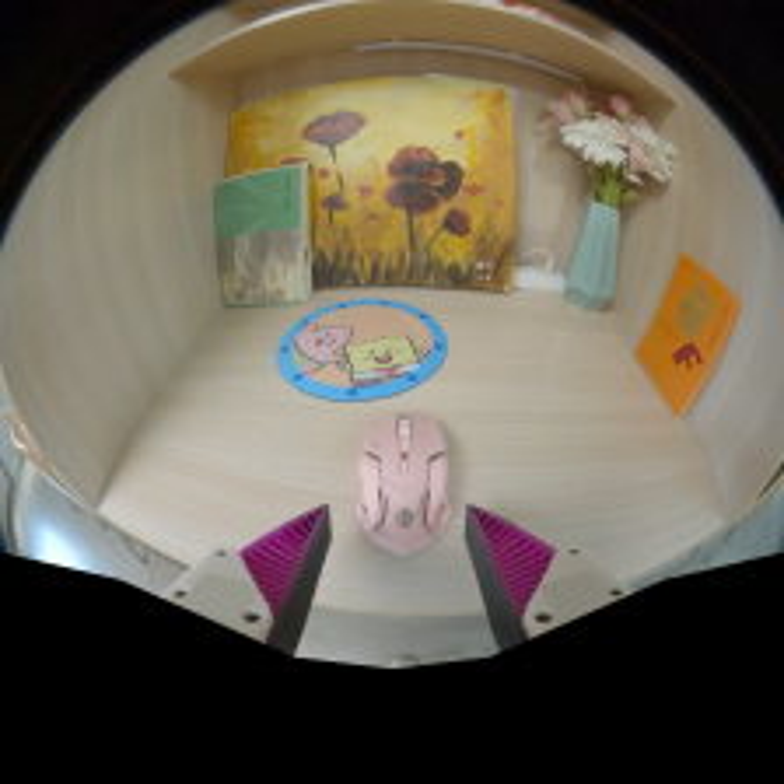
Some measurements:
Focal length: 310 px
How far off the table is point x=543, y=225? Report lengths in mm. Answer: 119
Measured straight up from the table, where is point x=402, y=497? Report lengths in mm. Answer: 37
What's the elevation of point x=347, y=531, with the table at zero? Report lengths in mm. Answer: 0
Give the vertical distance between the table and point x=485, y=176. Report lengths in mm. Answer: 202
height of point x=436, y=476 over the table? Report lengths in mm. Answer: 32
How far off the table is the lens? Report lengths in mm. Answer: 220
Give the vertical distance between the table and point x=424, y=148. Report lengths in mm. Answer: 243
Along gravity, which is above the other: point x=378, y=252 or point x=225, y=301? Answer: point x=378, y=252
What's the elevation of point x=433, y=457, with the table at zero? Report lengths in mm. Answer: 36
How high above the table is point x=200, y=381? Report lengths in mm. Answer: 0
